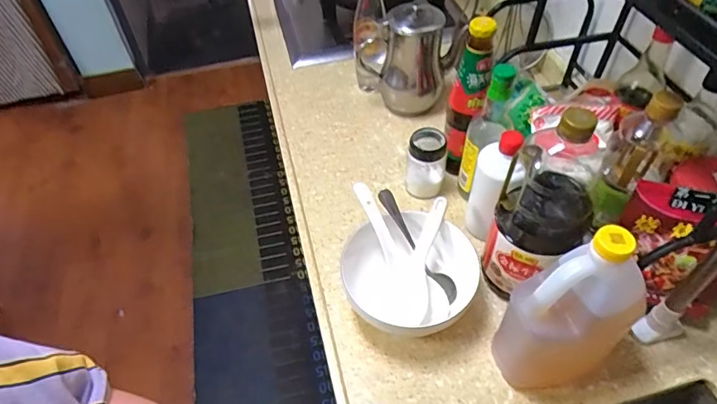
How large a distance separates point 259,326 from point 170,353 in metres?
0.28

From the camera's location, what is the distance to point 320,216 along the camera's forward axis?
810 millimetres

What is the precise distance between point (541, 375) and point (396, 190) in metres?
0.38

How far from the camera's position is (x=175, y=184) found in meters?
1.99

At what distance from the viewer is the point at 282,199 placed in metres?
1.92

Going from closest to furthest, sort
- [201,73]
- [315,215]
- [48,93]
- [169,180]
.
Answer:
[315,215], [169,180], [48,93], [201,73]

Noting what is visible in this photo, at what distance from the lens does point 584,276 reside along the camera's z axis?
47.9 cm

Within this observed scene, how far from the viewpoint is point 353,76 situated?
1058mm

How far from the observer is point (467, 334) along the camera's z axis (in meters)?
0.67

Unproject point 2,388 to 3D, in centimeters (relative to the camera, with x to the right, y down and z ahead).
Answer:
(-20.6, 10.8, 28.1)

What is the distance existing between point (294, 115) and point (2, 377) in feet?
2.44

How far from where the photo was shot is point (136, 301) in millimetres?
1627

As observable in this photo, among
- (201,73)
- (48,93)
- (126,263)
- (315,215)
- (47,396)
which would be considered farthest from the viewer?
(201,73)

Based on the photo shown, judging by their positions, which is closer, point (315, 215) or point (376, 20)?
point (315, 215)

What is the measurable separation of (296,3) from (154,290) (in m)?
1.04

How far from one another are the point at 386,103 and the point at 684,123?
519 mm

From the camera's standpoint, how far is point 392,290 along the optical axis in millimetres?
636

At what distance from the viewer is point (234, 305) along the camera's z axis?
1616mm

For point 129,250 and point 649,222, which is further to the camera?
point 129,250

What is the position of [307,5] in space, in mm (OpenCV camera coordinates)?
(-130, -500, 1236)

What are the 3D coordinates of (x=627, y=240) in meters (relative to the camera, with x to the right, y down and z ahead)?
(0.249, 0.036, 0.450)

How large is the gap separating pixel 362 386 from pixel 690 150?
0.53 metres

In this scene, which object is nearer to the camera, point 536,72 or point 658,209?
point 658,209
